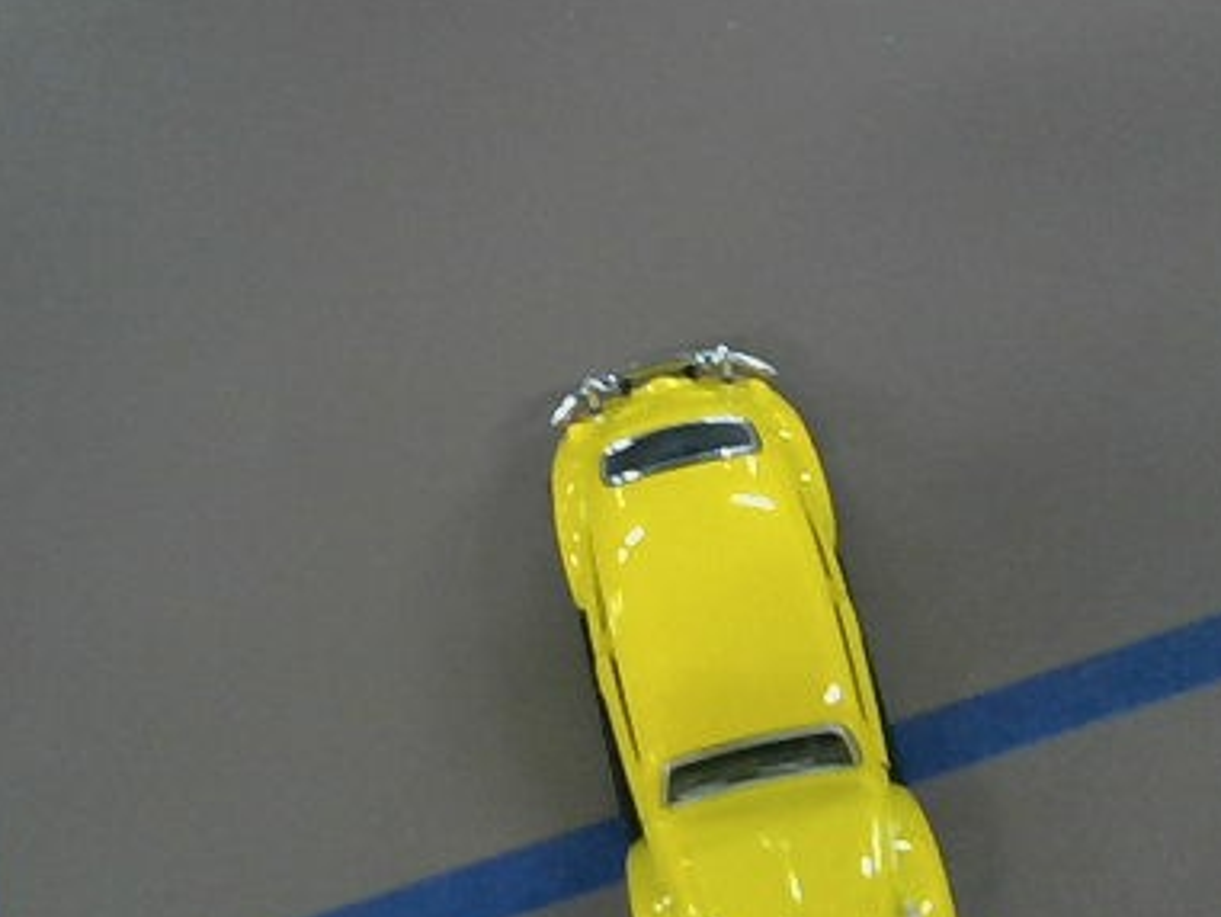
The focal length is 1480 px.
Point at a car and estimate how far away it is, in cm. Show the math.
Location: (786, 873)
Endpoints: (607, 748), (872, 682)
Size in pixels = sqrt((872 - 607)^2 + (748 - 682)^2) = 273 px
Physical size ≈ 4.3 cm
Distance from the camera = focal length * physical size / size in pixels = 1480 * 4.3 / 273 = 23.3 cm
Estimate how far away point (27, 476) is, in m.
0.289
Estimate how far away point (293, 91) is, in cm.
31.8
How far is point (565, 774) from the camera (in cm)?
25.2
